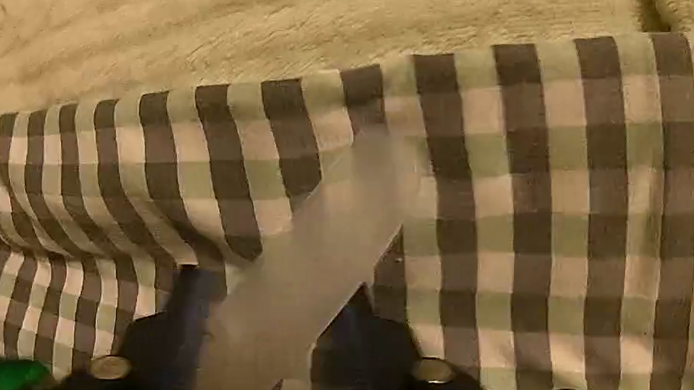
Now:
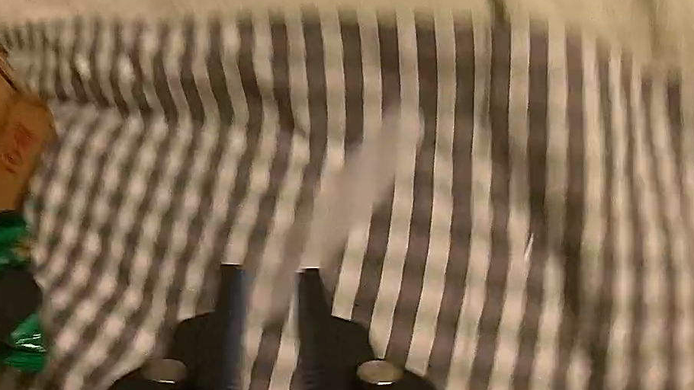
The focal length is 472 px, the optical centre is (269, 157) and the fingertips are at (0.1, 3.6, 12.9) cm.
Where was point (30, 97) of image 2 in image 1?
out of view
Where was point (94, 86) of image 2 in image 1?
out of view
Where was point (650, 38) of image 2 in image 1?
out of view
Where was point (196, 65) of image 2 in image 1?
[88, 191]
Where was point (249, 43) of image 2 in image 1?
[163, 147]
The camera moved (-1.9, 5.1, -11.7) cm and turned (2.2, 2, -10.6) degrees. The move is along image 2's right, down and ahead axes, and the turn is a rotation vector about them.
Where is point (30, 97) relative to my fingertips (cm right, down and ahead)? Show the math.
In image 1: out of view, so can't triangulate
Depth by eye ≈ 24.5 cm
Right of the camera ≈ -13.8 cm
Down from the camera ≈ -3.4 cm
From the fingertips = (right, down, depth) - fingertips = (-13.8, -3.4, 24.5) - (0.1, 3.6, 12.9) = (-13.9, -7.0, 11.6) cm
Between the fingers? no
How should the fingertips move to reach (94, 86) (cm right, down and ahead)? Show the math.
In image 1: out of view, so can't triangulate
Depth by eye ≈ 27.3 cm
Right of the camera ≈ -10.8 cm
Down from the camera ≈ -4.4 cm
From the fingertips = (right, down, depth) - fingertips = (-10.8, -4.4, 27.3) - (0.1, 3.6, 12.9) = (-10.9, -8.0, 14.4) cm
Between the fingers? no
